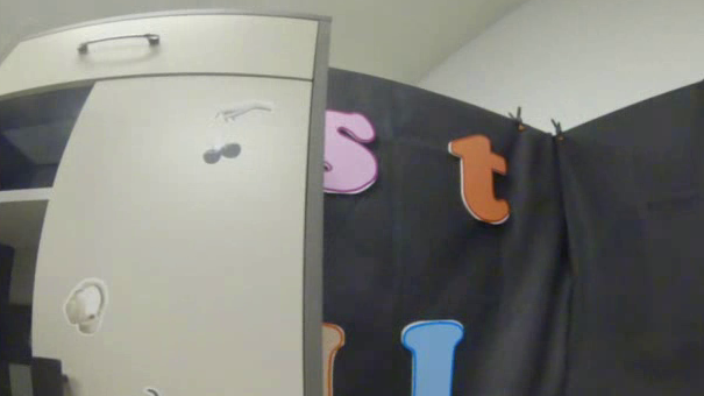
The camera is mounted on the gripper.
Prompt: The point at (x=349, y=64) closer than 60 in to the lens? Reply YES or NO.
Response: NO

Prompt: how far away is the point at (x=127, y=57) from the camera in this shot
Response: 15.2 in

Prompt: Give me the direct distance from the point at (x=142, y=305) to the point at (x=498, y=104).
Response: 71.1 in

Prompt: I want the one farther from the camera, the point at (x=549, y=296) or the point at (x=142, y=305).
Response: The point at (x=549, y=296)

Prompt: Taking the point at (x=55, y=233) as the closer one, how much farther is the point at (x=498, y=104)?
Response: 56.6 in

Prompt: Looking at this photo, what's the depth of the point at (x=256, y=256)?
Response: 12.8 in

Prompt: What's the as-the-crow-flies distance from the point at (x=549, y=296) to the point at (x=55, y=233)?
Response: 40.9 in

